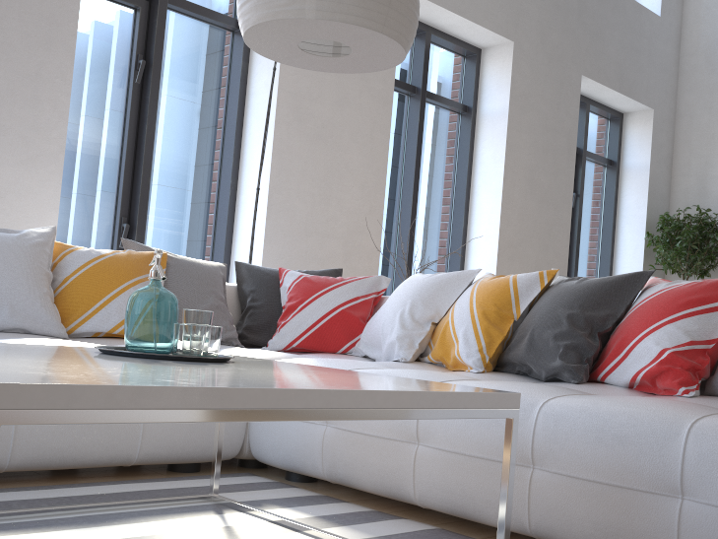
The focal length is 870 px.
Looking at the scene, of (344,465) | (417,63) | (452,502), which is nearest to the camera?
(452,502)

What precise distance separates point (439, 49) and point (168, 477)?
16.7 feet

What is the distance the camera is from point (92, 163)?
5.19 m

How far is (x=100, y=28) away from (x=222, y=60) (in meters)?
0.84

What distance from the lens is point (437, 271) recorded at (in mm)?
7212

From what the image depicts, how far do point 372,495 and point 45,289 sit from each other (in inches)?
56.6

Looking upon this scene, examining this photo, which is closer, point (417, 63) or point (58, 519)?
point (58, 519)

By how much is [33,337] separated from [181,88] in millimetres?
2829

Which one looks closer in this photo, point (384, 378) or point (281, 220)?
point (384, 378)

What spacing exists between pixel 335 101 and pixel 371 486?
364cm

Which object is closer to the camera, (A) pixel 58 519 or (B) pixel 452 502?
(A) pixel 58 519

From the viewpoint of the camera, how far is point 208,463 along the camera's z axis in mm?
3321

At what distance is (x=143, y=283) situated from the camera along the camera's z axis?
3557 millimetres

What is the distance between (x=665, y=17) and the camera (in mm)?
8804

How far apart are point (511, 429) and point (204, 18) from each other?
4496 mm

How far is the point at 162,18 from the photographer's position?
5354mm

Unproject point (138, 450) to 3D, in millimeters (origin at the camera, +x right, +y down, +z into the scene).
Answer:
(-715, 588, 2852)

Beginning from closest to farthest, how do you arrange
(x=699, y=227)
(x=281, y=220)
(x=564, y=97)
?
(x=281, y=220) < (x=564, y=97) < (x=699, y=227)

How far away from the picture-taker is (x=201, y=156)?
5.69 metres

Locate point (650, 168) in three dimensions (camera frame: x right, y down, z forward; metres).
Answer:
(2.91, -1.00, 8.64)

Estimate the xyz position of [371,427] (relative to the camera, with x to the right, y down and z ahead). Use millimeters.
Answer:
(40, 483, 2663)

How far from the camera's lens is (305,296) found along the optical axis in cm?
392

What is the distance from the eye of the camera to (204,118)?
5700 mm
